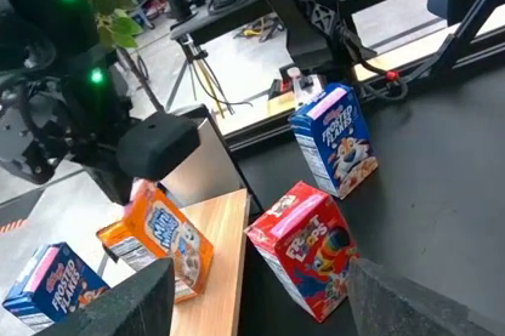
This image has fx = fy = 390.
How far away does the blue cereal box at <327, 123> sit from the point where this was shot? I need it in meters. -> 0.448 meters
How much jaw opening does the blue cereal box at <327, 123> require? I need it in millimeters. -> 81 millimeters
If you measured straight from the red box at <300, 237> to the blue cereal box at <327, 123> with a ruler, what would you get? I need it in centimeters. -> 17.1 centimeters
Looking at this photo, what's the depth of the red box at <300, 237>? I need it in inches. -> 13.4 inches
